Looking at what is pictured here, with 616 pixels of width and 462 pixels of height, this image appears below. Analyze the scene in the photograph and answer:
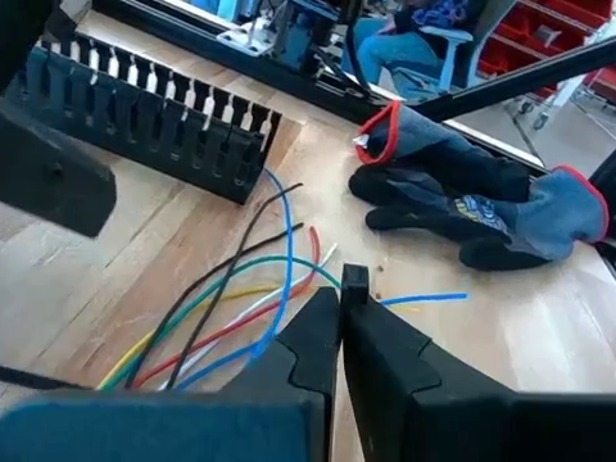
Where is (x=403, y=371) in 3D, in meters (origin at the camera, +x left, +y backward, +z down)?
(-0.015, -0.064, 0.021)

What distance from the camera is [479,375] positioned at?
63 mm

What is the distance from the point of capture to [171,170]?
0.863 feet

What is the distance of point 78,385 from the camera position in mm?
149

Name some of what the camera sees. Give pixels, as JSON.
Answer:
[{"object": "cables", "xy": [240, 318]}]

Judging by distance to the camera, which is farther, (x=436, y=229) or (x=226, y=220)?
(x=436, y=229)

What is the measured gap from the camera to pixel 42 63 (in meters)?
0.236

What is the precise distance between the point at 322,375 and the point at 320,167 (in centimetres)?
29.8

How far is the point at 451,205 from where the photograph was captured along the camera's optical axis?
1.131ft

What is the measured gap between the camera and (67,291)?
177 millimetres

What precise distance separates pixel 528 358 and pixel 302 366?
0.790 ft

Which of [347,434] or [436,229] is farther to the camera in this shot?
[436,229]

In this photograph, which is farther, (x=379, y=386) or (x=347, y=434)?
(x=347, y=434)

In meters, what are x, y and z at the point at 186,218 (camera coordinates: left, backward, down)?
(0.071, -0.242, -0.007)

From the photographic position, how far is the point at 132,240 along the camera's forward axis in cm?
21.3

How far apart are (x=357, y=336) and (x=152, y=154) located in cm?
21.7

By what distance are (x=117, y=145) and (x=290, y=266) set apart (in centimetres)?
13.4

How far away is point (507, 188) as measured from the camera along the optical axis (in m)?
0.360
